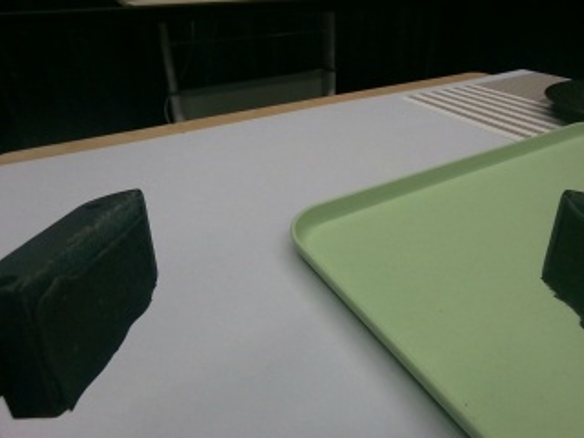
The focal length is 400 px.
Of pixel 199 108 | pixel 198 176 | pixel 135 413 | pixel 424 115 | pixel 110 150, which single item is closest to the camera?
pixel 135 413

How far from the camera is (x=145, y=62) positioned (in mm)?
1709

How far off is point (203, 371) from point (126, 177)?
0.765 ft

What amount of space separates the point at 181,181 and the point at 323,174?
0.125m

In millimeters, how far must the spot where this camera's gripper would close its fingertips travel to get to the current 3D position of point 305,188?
225

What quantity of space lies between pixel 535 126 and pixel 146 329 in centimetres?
45.1

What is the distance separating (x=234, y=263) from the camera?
0.827 feet

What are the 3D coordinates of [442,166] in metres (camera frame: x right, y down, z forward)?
(0.125, -0.043, 0.320)

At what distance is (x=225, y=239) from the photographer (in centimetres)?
27.4

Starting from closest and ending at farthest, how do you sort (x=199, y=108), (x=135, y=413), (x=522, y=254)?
(x=135, y=413), (x=522, y=254), (x=199, y=108)

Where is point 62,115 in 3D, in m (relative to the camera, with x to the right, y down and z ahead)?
(-0.807, -0.365, 1.458)

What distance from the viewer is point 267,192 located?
330mm

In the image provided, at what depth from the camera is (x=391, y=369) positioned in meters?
0.178

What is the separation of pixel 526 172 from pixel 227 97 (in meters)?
1.519

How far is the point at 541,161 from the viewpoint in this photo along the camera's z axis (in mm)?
348

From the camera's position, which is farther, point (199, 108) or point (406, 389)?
point (199, 108)

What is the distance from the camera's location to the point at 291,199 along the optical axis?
318mm

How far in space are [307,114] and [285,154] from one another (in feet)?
0.427

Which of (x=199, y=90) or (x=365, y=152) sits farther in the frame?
(x=199, y=90)

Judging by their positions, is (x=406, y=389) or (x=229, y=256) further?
(x=229, y=256)

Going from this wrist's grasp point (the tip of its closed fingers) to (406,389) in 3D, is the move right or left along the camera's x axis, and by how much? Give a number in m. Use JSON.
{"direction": "right", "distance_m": 0.037}

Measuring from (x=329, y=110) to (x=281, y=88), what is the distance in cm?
123.7

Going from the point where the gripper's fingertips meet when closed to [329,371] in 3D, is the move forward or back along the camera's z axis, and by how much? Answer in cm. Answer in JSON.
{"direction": "forward", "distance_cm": 7.3}

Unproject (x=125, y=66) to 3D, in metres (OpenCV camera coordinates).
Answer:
(-0.666, -0.611, 1.634)

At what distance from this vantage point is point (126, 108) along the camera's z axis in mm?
1685

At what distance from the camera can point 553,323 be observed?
191mm

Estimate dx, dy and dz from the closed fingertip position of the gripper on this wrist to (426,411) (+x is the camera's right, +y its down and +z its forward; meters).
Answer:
(0.043, 0.084, 0.052)
